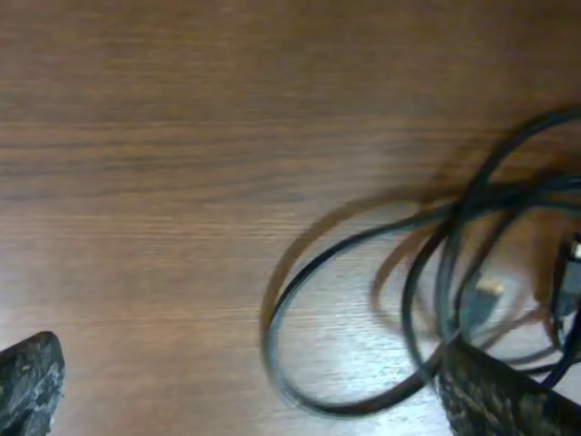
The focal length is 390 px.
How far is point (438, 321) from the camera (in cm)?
22.7
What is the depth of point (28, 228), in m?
0.17
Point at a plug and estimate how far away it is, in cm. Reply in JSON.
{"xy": [569, 274], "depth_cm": 22.6}
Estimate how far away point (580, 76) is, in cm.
19.4
